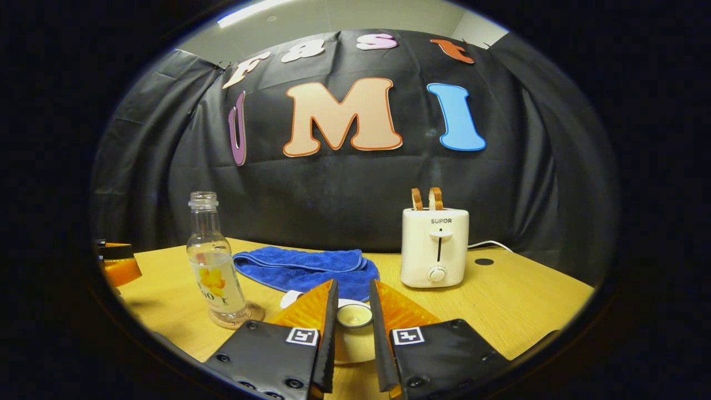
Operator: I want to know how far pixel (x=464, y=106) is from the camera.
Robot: Pixel (x=464, y=106) is at a depth of 45.2 centimeters.
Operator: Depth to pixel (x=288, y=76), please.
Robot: The distance between the lens and pixel (x=288, y=76) is 53.6 centimeters.
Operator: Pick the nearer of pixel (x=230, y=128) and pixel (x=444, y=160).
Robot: In the comparison between pixel (x=230, y=128) and pixel (x=444, y=160), the closer to the camera is pixel (x=444, y=160).
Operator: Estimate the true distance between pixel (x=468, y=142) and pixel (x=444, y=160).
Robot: Taking depth into account, pixel (x=468, y=142) and pixel (x=444, y=160) are 12.2 centimeters apart.
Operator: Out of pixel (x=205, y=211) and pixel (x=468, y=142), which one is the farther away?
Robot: Of pixel (x=205, y=211) and pixel (x=468, y=142), the more distant from the viewpoint is pixel (x=468, y=142).
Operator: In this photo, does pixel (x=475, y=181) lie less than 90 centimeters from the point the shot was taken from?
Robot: yep
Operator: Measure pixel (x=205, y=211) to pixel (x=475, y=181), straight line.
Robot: Between pixel (x=205, y=211) and pixel (x=475, y=181), the distance is 64.8 centimeters.
